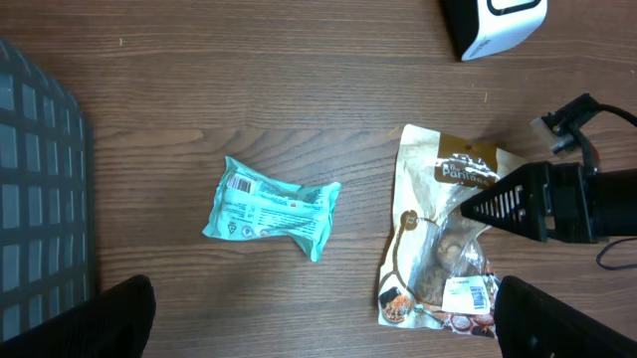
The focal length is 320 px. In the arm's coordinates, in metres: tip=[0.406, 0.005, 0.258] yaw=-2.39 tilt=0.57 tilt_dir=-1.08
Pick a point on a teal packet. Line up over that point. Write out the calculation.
Teal packet: at (264, 208)
Where the gripper would land: (281, 235)
Gap right in the image ≈ -0.018 m
Gap up in the image ≈ 0.028 m
Image right, in the arm's axes = (cos(yaw), sin(yaw)) = (cos(-2.39), sin(-2.39)) = (-0.731, -0.683)
Image up, in the arm's axes = (-sin(yaw), cos(yaw)) = (0.683, -0.731)
Move = gap right × image right + gap up × image up = -0.018 × (-0.731, -0.683) + 0.028 × (0.683, -0.731) = (0.032, -0.008) m
Goal = tip + move = (0.406, 0.005) + (0.032, -0.008) = (0.438, -0.003) m
Length of the move = √(0.032² + (-0.008)²) = 0.033 m
Lined up before the move (within 0.02 m)? 0.033 ≥ 0.02, so no
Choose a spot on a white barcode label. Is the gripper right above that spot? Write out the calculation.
White barcode label: at (465, 297)
Where the gripper would land: (281, 235)
Gap right in the image ≈ 0.218 m
Gap up in the image ≈ -0.076 m
Image right, in the arm's axes = (cos(yaw), sin(yaw)) = (cos(-2.39), sin(-2.39)) = (-0.731, -0.683)
Image up, in the arm's axes = (-sin(yaw), cos(yaw)) = (0.683, -0.731)
Move = gap right × image right + gap up × image up = 0.218 × (-0.731, -0.683) + (-0.076) × (0.683, -0.731) = (-0.211, -0.093) m
Goal = tip + move = (0.406, 0.005) + (-0.211, -0.093) = (0.195, -0.088) m
Length of the move = √((-0.211)² + (-0.093)²) = 0.231 m
Lined up (within 0.02 m)? 0.231 ≥ 0.02, so no
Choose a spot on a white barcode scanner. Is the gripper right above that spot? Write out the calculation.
White barcode scanner: at (492, 24)
Where the gripper would land: (281, 235)
Gap right in the image ≈ 0.220 m
Gap up in the image ≈ 0.228 m
Image right, in the arm's axes = (cos(yaw), sin(yaw)) = (cos(-2.39), sin(-2.39)) = (-0.731, -0.683)
Image up, in the arm's axes = (-sin(yaw), cos(yaw)) = (0.683, -0.731)
Move = gap right × image right + gap up × image up = 0.220 × (-0.731, -0.683) + 0.228 × (0.683, -0.731) = (-0.005, -0.317) m
Goal = tip + move = (0.406, 0.005) + (-0.005, -0.317) = (0.401, -0.312) m
Length of the move = √((-0.005)² + (-0.317)²) = 0.317 m
Lined up (within 0.02 m)? 0.317 ≥ 0.02, so no
